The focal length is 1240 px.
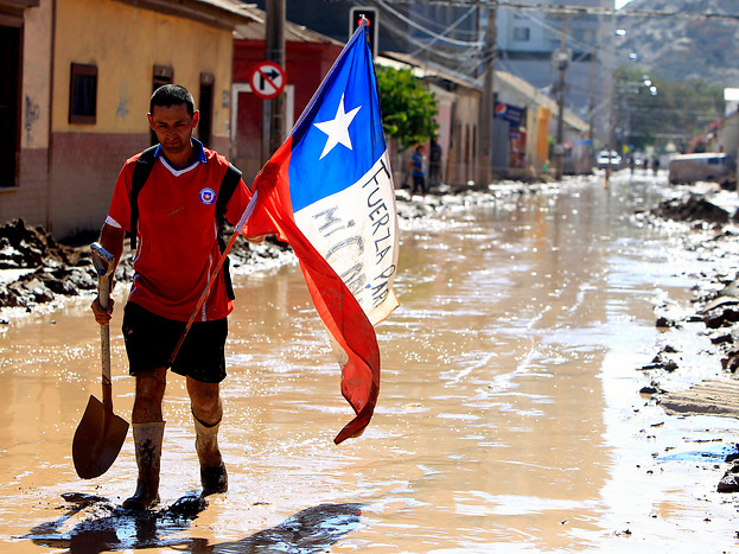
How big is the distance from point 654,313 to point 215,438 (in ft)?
24.3

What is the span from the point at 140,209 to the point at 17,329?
16.3 ft

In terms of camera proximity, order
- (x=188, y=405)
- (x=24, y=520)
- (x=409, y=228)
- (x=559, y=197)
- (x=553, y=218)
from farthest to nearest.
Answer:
1. (x=559, y=197)
2. (x=553, y=218)
3. (x=409, y=228)
4. (x=188, y=405)
5. (x=24, y=520)

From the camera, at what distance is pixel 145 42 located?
60.2 feet

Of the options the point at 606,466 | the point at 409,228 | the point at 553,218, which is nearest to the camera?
the point at 606,466

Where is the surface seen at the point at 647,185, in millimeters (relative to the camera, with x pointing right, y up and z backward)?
(14511, 4775, -64556)

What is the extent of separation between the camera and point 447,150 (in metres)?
48.9

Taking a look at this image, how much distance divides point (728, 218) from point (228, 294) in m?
25.2

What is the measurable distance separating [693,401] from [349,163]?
9.68 ft

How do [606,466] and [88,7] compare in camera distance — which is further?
[88,7]

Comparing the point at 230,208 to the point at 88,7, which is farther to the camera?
the point at 88,7

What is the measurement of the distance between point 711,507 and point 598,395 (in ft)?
8.48

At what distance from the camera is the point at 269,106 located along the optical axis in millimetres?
18016

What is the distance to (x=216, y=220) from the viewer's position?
5325 mm

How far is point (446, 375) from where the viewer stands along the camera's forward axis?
340 inches

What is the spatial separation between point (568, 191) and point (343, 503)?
46856 millimetres

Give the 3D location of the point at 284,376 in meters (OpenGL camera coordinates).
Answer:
(-0.58, -0.67, -8.36)

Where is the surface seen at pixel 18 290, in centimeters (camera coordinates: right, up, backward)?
(-313, -12, -1100)

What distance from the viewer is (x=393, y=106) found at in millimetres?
31031

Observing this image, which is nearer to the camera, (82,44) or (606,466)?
(606,466)

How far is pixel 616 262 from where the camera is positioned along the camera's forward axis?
17.6 meters

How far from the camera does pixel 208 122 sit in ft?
71.6

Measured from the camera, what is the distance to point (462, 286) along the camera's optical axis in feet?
46.1
